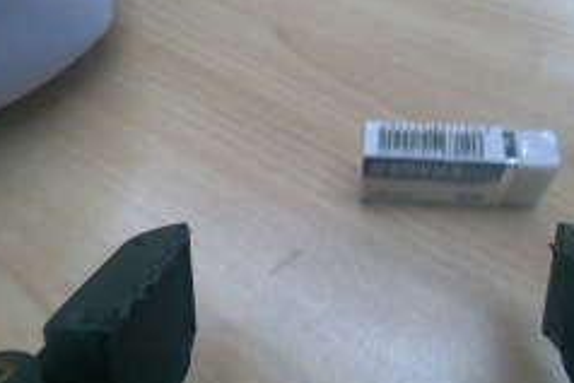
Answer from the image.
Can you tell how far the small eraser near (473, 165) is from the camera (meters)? 0.113 meters
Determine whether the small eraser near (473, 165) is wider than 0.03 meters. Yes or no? no
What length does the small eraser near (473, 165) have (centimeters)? 4.2 centimeters
